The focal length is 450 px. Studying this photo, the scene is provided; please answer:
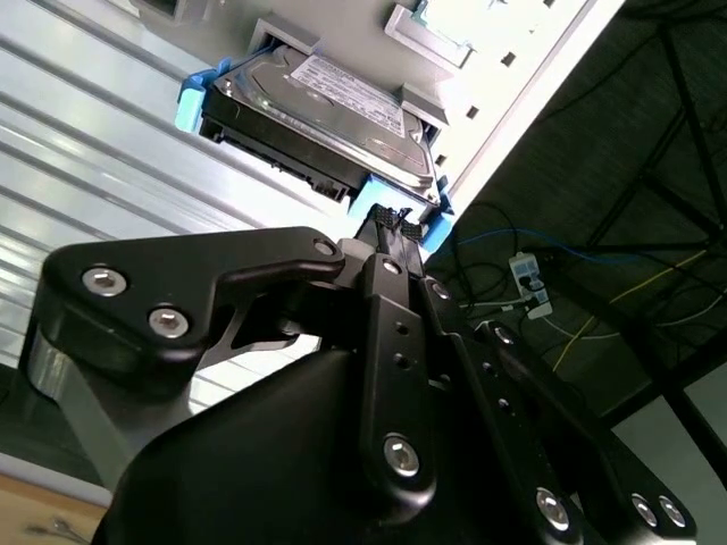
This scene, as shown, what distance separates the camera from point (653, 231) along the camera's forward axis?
117.6 centimetres

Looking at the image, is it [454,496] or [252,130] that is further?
[252,130]

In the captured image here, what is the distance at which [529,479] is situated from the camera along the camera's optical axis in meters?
0.07

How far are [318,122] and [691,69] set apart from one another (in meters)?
1.18

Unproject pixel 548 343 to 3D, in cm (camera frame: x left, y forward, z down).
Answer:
(-57.9, 139.4, 22.8)

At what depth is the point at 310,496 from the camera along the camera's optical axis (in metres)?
0.06

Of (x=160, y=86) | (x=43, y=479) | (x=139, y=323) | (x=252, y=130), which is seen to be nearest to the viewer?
(x=139, y=323)

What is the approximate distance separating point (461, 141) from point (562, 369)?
4.366ft

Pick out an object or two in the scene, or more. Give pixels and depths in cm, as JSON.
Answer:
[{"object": "light grey holder", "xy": [423, 32], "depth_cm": 26.9}]

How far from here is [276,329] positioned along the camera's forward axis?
0.11 metres

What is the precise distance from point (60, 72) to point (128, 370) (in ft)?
1.09

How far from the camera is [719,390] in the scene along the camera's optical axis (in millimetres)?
1243

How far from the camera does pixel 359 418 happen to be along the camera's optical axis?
0.227 feet

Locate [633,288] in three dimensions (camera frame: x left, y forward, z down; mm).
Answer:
(-777, 1277, 54)

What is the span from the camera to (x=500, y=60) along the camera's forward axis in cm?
28.6

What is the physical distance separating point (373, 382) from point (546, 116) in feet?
3.77

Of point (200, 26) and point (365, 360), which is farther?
point (200, 26)

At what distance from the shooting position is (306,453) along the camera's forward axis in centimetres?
6.7
